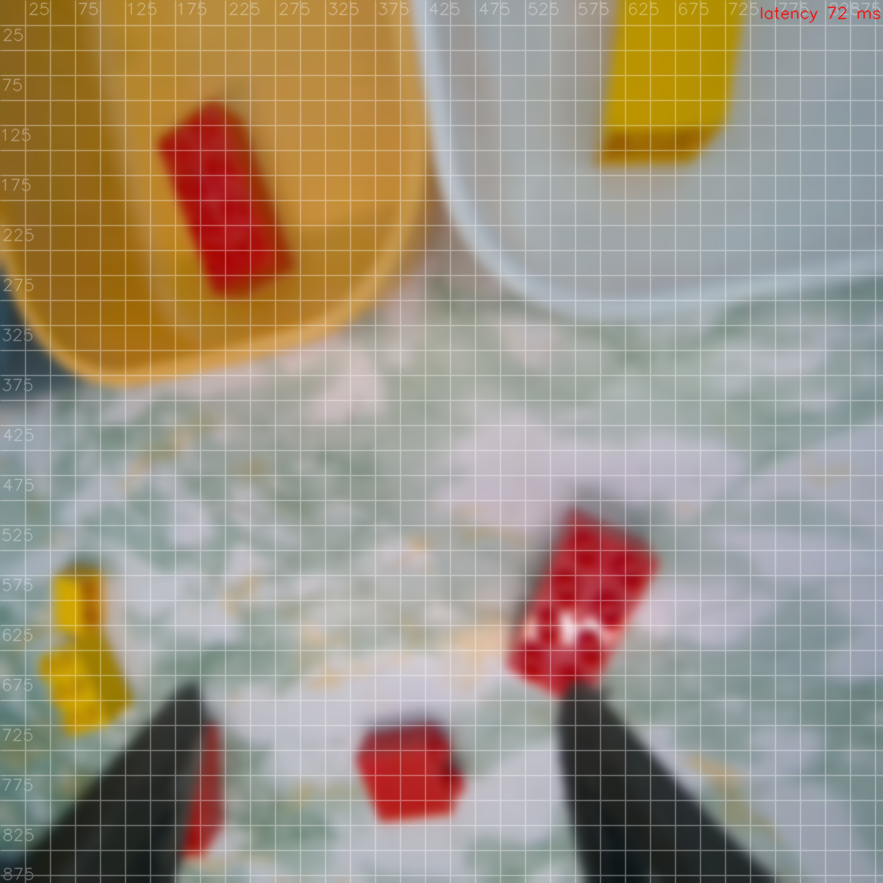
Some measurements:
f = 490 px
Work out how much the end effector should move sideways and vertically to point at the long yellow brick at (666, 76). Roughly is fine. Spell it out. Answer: right: three inches, up: four inches
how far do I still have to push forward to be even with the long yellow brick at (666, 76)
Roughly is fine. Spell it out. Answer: four inches
